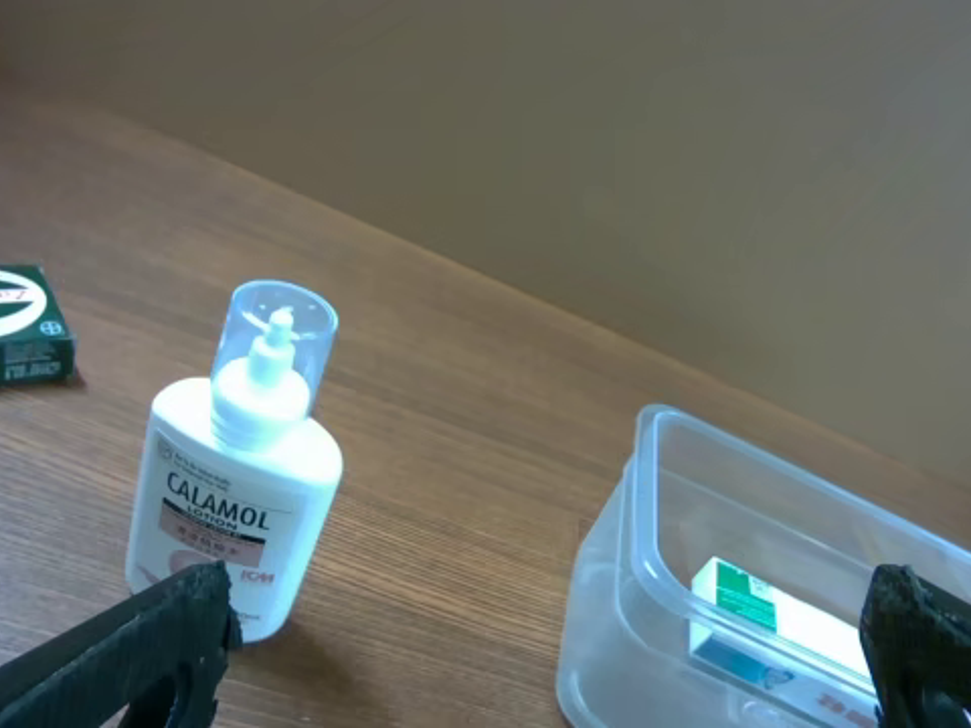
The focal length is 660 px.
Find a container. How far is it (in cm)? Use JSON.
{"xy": [709, 498], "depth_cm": 34.8}
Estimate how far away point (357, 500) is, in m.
0.326
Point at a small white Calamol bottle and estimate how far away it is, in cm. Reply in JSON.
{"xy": [241, 462], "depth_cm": 19.3}
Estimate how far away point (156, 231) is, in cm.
43.9
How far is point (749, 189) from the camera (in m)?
0.566
